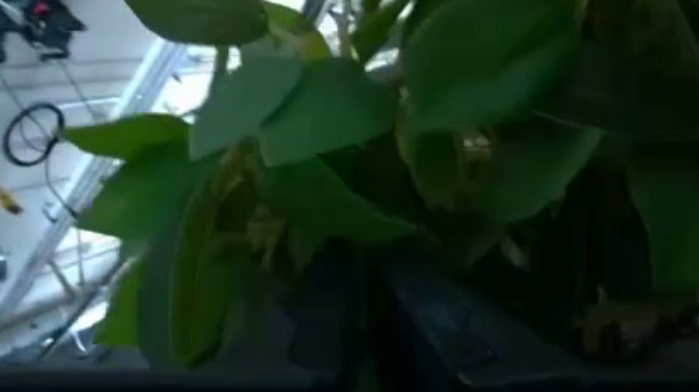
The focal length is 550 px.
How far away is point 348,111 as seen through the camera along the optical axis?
102mm

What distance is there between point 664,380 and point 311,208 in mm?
75

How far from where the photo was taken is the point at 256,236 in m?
0.113

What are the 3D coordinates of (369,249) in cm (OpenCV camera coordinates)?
(0.3, 1.0, 10.2)

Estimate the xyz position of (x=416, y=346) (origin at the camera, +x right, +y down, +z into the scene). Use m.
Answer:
(0.009, 0.020, 0.075)

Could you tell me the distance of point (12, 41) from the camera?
2689mm

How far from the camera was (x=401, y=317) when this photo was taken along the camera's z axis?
0.080 m

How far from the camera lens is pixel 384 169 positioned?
0.113 m

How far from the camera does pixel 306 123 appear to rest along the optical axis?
0.333 feet

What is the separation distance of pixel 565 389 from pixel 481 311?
0.033 m

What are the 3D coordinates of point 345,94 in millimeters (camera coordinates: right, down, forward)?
(-1, -19, 103)

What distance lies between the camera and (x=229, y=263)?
4.44 inches

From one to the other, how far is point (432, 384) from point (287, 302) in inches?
0.84

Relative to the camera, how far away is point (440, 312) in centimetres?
7.3

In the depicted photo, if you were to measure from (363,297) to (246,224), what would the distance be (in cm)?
2.8

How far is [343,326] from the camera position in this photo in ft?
0.239

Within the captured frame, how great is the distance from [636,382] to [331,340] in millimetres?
35
